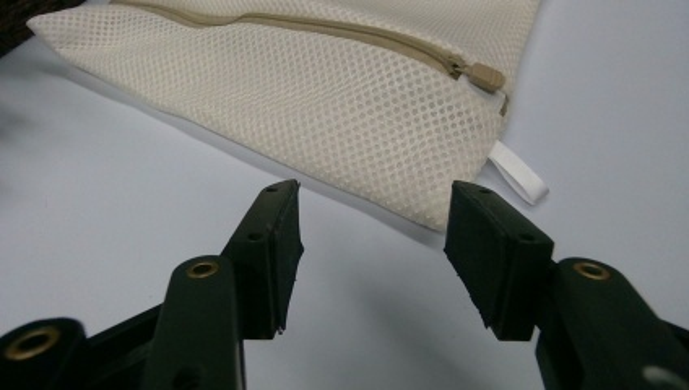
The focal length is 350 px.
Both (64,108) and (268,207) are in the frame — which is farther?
(64,108)

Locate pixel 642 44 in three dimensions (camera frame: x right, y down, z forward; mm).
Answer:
(177, -89, 208)

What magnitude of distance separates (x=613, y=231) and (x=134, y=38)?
0.287 meters

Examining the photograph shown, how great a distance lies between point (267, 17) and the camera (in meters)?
0.191

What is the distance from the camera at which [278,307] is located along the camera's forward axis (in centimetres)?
7.5

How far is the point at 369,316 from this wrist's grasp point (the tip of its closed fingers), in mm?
50

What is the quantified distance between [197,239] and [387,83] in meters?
0.113

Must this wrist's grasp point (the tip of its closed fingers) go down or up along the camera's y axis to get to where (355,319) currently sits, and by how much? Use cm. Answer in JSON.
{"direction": "down", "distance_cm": 4.3}

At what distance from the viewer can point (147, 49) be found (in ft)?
0.705

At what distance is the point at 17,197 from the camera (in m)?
0.185

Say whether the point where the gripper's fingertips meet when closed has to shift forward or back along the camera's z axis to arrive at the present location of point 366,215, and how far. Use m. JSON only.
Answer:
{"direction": "forward", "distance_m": 0.051}

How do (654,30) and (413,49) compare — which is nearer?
(413,49)

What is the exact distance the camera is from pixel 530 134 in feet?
0.589

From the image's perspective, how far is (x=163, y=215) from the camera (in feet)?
0.567

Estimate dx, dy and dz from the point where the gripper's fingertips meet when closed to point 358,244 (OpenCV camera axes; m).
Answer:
(-0.002, 0.016, 0.044)

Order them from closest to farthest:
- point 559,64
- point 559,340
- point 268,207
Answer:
point 559,340, point 268,207, point 559,64

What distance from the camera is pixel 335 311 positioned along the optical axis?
142mm

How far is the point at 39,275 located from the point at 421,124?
18.7 centimetres

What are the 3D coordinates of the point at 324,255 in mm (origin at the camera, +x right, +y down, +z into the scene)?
(-9, 27, 155)

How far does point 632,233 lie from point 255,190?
0.556 ft

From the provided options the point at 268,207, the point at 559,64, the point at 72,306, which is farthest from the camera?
the point at 559,64

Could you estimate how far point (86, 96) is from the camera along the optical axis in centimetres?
22.3

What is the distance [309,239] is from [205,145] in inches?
3.30

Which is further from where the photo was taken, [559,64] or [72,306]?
[559,64]

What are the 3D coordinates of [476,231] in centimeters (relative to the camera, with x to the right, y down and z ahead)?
(3.2, 0.9, 8.5)

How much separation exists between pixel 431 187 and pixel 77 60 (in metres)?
0.231

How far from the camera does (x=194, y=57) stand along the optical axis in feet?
0.658
